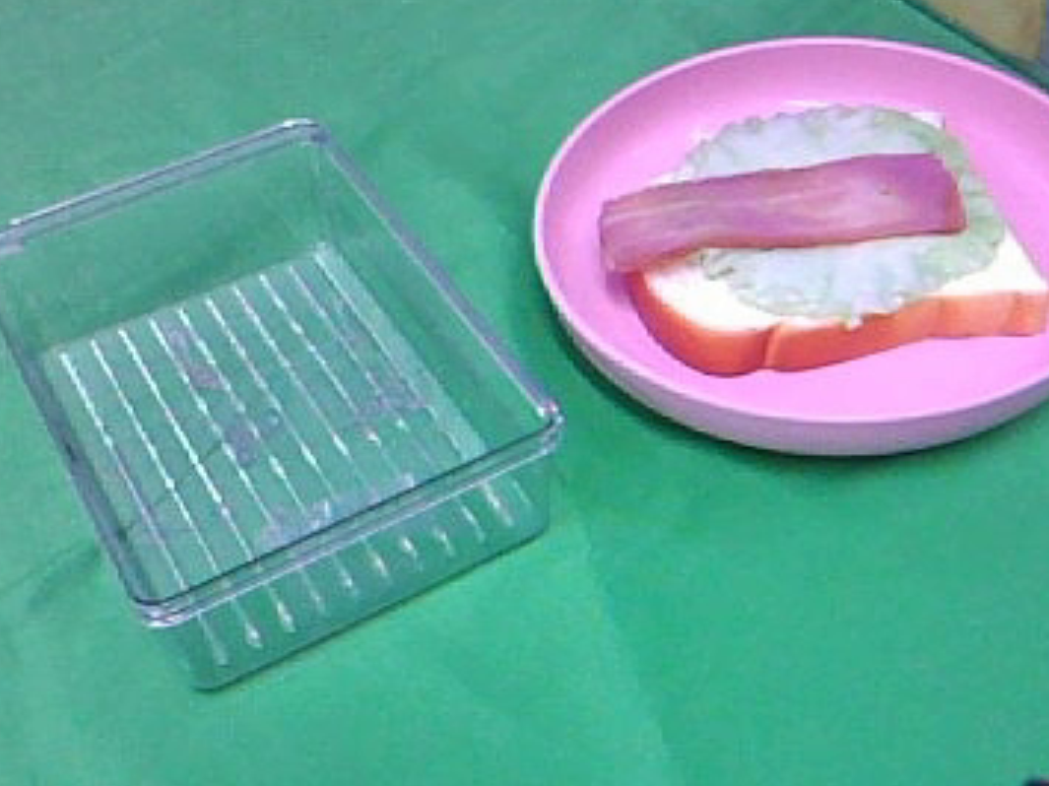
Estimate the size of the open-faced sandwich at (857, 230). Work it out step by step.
Real span ≈ 13.8 cm
Opposite edges: (611, 268), (1000, 209)
Span in pixels = √((1000 - 611)² + (268 - 209)²) = 393 px
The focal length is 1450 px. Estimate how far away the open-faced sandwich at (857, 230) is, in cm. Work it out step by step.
Distance from the camera = focal length × real span / span in pixels = 1450 × 13.8 / 393 = 50.9 cm
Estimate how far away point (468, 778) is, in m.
0.407
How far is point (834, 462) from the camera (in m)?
0.475
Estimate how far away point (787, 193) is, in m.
0.519
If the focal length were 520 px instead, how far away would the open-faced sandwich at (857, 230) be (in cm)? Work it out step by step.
Distance from the camera = focal length × real span / span in pixels = 520 × 13.8 / 393 = 18.3 cm
